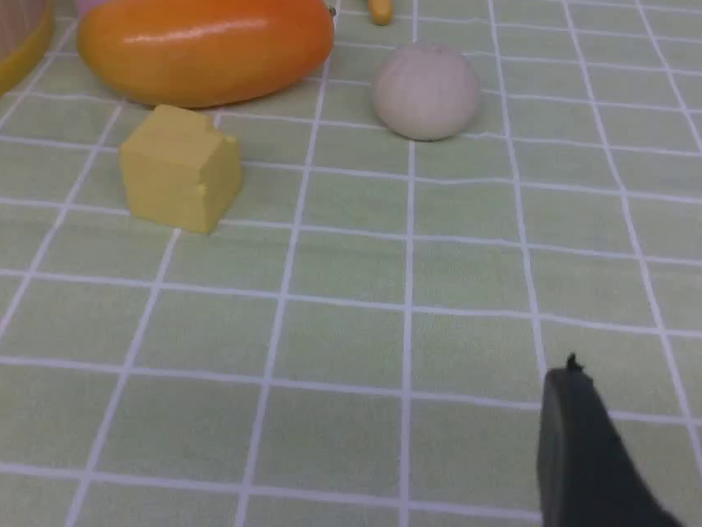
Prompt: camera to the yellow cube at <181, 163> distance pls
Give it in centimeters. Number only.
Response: 28.8

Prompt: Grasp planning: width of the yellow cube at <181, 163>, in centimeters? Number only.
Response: 5.1

